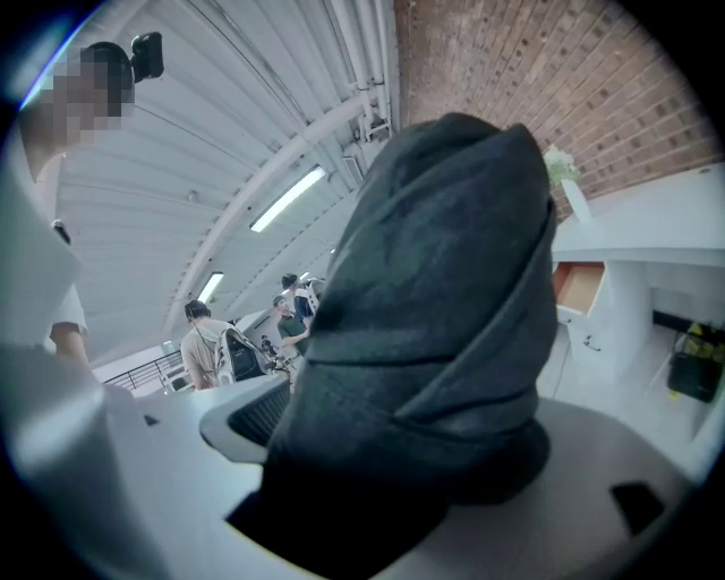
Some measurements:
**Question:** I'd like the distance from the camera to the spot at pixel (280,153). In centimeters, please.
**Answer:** Looking through the camera, the spot at pixel (280,153) is about 150 centimeters away.

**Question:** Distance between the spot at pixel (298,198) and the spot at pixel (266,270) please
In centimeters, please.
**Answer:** Measured in 3D, the distance from the spot at pixel (298,198) to the spot at pixel (266,270) is 207 centimeters.

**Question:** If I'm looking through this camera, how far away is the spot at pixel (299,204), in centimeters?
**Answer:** The spot at pixel (299,204) has a depth from the camera of 266 centimeters.

